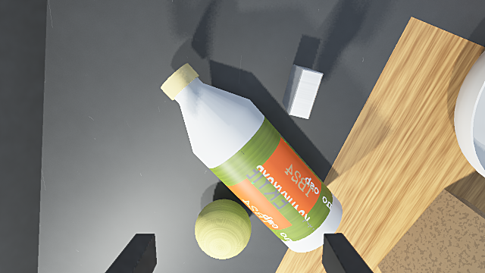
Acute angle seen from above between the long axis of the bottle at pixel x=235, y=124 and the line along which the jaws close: 48 deg
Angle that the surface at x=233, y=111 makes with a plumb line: 38 deg
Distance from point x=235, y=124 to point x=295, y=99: 0.049 m
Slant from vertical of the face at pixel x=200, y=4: 90 deg
